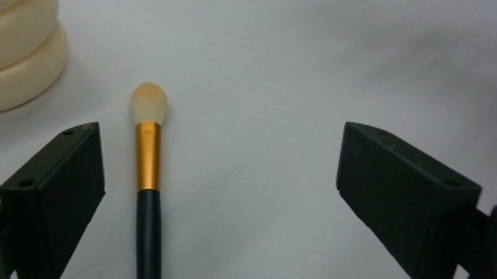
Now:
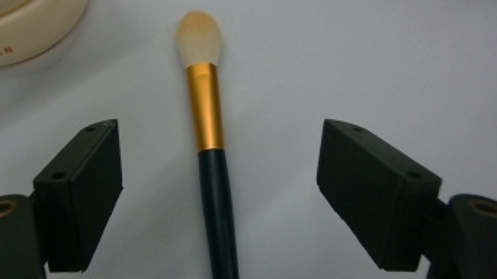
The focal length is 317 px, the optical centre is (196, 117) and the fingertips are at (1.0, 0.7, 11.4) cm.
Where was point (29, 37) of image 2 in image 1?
[8, 92]
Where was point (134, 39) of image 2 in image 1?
[96, 101]
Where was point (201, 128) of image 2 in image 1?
[142, 172]
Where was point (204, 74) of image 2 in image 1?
[149, 130]
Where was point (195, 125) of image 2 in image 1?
[137, 171]
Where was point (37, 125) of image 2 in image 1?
out of view
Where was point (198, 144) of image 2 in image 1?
[138, 186]
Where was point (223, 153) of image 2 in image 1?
[158, 194]
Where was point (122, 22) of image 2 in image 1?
[88, 87]
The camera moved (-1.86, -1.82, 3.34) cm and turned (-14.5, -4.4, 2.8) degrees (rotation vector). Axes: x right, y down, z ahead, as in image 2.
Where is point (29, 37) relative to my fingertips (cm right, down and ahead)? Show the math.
In image 1: (8, 92)
Lens distortion: small
With the camera's turn undone = (8, 92) rotated by (14.5, 4.4, -2.8) degrees = (28, 20)
Parallax in y = 20 - 37 = -17 px
Pixels from centre = 20 - 117 = -97 px
Depth = (focal length · move down - pixels from centre · move ahead) / parallax = (317 · (-1.82) - (-97) · 3.34) / (-17) = (-576.94 - (-323.98)) / (-17) = -252.96 / (-17) = 14.9 cm
Right of the camera = (x - centre x) · depth / focal length = (29 - 196) · 14.9 / 317 = -7.8 cm
Down from the camera = (y - centre y) · depth / focal length = (37 - 117) · 14.9 / 317 = -3.8 cm
From the fingertips = (right, down, depth) - fingertips = (-7.8, -3.8, 14.9) - (1.0, 0.7, 11.4) = (-8.8, -4.5, 3.5) cm
Between the fingers? no
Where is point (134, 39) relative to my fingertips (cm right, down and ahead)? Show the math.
In image 1: (96, 101)
Lens distortion: small
With the camera's turn undone = (96, 101) rotated by (14.5, 4.4, -2.8) degrees = (116, 24)
Parallax in x = 116 - 134 = -18 px
Pixels from centre = 116 - 196 = -80 px
Depth = (focal length · move right - pixels from centre · move ahead) / parallax = (317 · (-1.86) - (-80) · 3.34) / (-18) = (-589.62 - (-267.2)) / (-18) = -322.42 / (-18) = 17.9 cm
Right of the camera = (x - centre x) · depth / focal length = (134 - 196) · 17.9 / 317 = -3.5 cm
Down from the camera = (y - centre y) · depth / focal length = (39 - 117) · 17.9 / 317 = -4.4 cm
From the fingertips = (right, down, depth) - fingertips = (-3.5, -4.4, 17.9) - (1.0, 0.7, 11.4) = (-4.5, -5.1, 6.5) cm
Between the fingers? no
